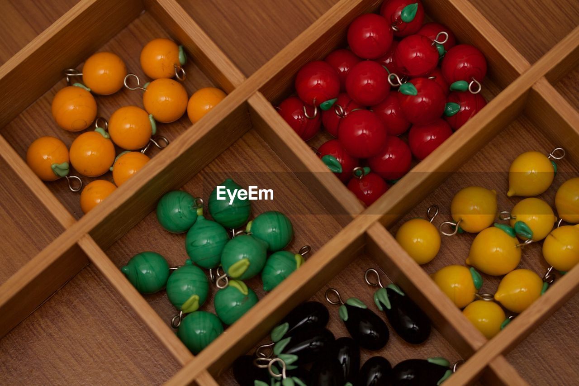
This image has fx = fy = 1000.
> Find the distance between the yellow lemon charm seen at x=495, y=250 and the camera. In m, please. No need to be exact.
0.26
